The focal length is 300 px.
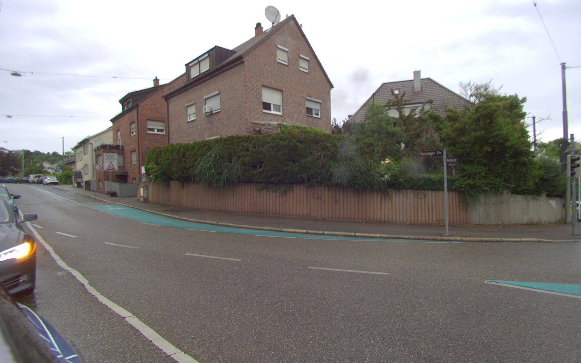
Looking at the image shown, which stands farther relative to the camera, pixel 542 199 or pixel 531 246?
pixel 542 199

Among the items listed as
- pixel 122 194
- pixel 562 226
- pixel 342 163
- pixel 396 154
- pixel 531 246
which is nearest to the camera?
pixel 531 246

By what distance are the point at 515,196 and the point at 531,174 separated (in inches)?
47.6

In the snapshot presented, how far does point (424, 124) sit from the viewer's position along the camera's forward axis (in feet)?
89.0

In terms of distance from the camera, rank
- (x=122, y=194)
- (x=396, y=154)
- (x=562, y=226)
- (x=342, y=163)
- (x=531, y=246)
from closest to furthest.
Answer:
(x=531, y=246) → (x=342, y=163) → (x=562, y=226) → (x=396, y=154) → (x=122, y=194)

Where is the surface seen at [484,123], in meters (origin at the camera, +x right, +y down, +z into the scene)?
(8.61, -2.39, 13.13)

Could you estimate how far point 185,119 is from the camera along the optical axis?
23221mm

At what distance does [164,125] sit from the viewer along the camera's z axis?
102 ft

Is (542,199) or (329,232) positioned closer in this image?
(329,232)

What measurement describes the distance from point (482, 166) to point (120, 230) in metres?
15.4

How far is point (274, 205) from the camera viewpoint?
1517cm

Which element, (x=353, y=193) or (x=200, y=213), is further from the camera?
(x=200, y=213)

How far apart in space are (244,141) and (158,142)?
18.5 m

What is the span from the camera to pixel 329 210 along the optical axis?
14.5m

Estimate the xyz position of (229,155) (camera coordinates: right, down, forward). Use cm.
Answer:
(-290, -126, 1541)

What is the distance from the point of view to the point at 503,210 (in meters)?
14.7

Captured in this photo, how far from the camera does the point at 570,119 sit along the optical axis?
668 inches

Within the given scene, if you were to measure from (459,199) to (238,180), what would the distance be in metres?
10.8

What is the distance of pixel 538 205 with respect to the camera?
15.5m

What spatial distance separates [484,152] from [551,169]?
4919 millimetres

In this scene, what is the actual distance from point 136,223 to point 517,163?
17804mm

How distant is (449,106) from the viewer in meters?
13.2

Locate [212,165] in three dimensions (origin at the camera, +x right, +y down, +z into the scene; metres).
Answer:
(-3.82, -0.76, 15.73)
